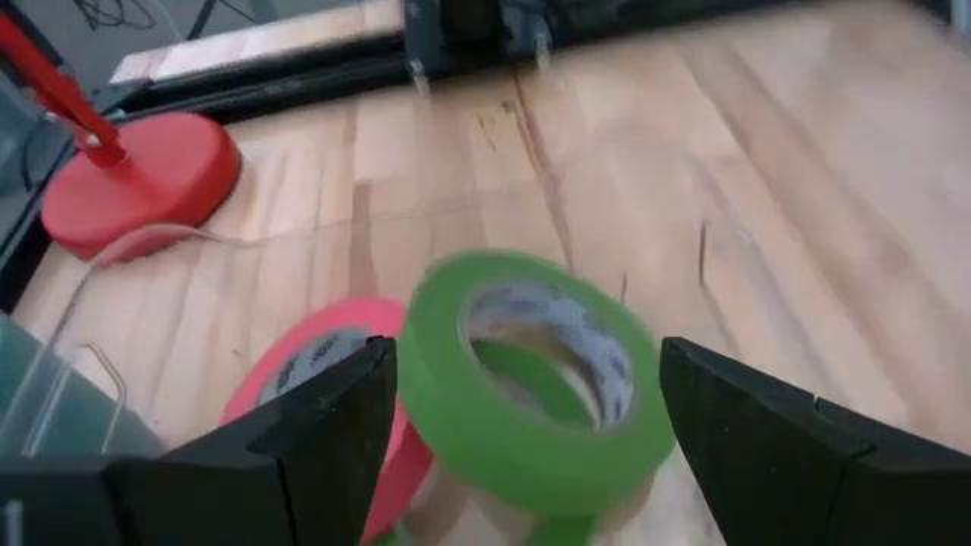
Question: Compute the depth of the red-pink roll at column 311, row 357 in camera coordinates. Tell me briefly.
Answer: 24.8 centimeters from the camera.

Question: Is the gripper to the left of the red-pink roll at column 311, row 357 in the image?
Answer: no

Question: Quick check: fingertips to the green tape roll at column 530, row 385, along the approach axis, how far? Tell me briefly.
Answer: Close to 10.0 centimeters.

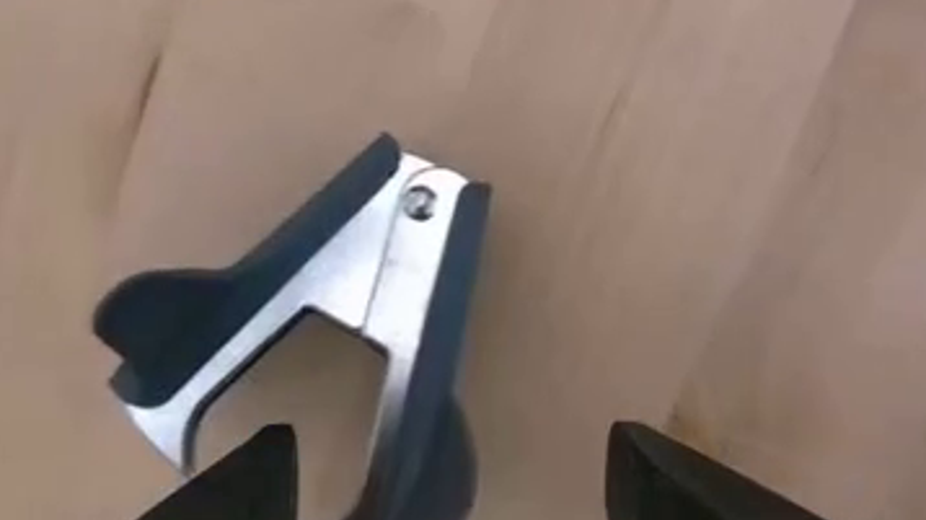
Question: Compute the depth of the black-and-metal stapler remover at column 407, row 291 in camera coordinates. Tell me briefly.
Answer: 10.8 centimeters from the camera.

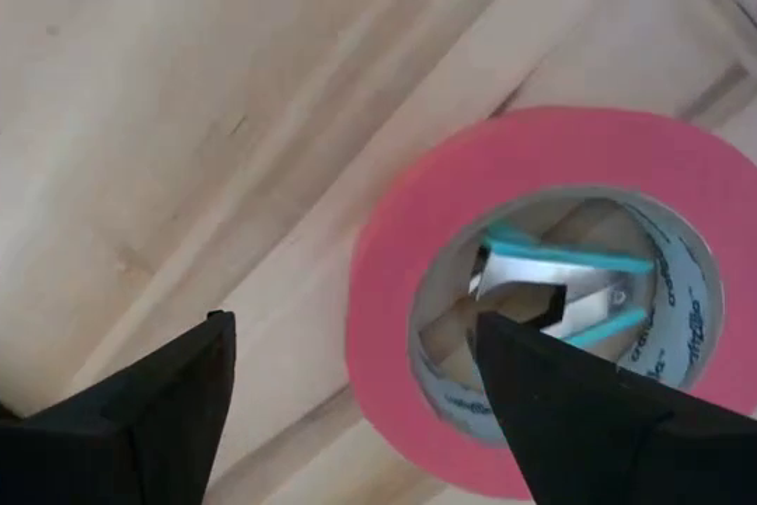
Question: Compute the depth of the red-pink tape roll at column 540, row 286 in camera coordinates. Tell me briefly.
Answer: 13.4 centimeters from the camera.

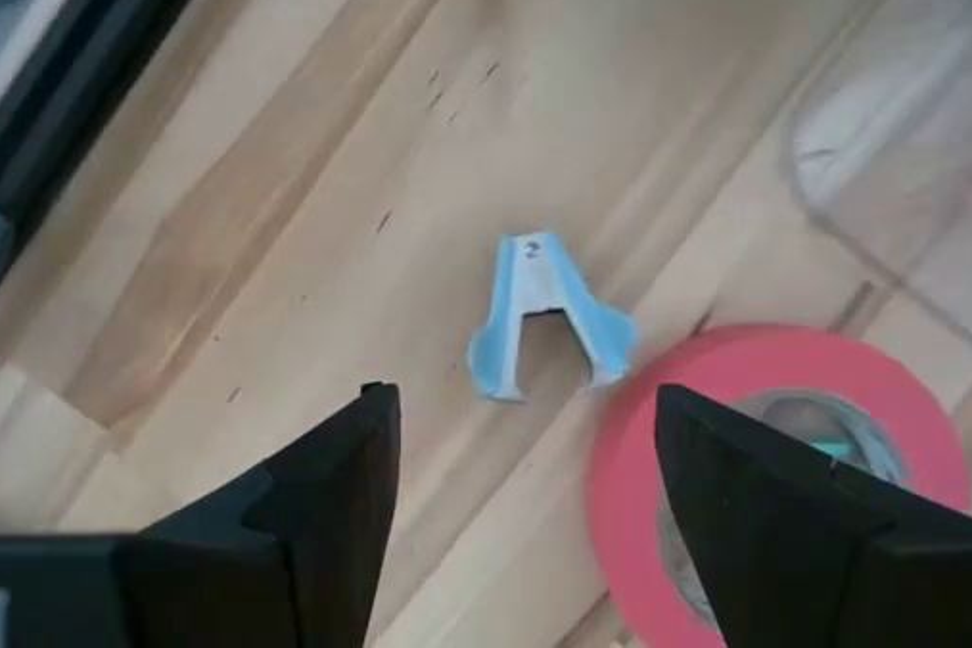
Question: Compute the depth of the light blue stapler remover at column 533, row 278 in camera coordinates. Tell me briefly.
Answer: 19.1 centimeters from the camera.

